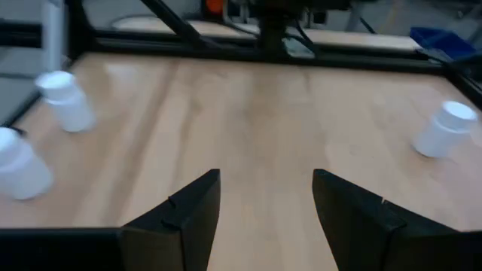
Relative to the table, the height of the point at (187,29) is five centimetres.
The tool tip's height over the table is fifteen centimetres.
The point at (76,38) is three centimetres above the table.
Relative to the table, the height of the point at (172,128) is zero centimetres.
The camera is twenty-four centimetres above the table.
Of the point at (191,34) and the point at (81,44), the point at (81,44) is lower.
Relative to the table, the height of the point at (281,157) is zero centimetres.
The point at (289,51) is two centimetres above the table.
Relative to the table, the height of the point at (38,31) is two centimetres.
